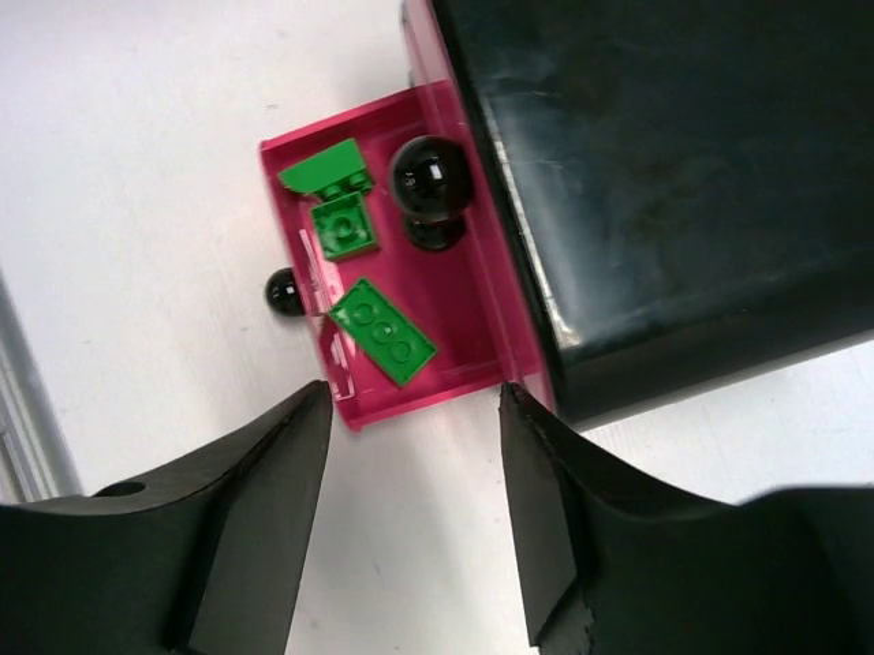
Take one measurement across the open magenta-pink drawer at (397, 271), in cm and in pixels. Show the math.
True size ≈ 17.2 cm
Endpoints: (344, 111), (440, 401)
Apparent size = √((440 - 344)² + (401 - 111)²) = 305 px
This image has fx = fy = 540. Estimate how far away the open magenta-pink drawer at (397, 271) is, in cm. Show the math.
Distance = focal length × true size / apparent size = 540 × 17.2 / 305 = 30.5 cm
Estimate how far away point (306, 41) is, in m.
0.34
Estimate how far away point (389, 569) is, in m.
0.33
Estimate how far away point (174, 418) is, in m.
0.34
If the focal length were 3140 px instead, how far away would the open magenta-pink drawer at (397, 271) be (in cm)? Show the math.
Distance = focal length × true size / apparent size = 3140 × 17.2 / 305 = 177.1 cm
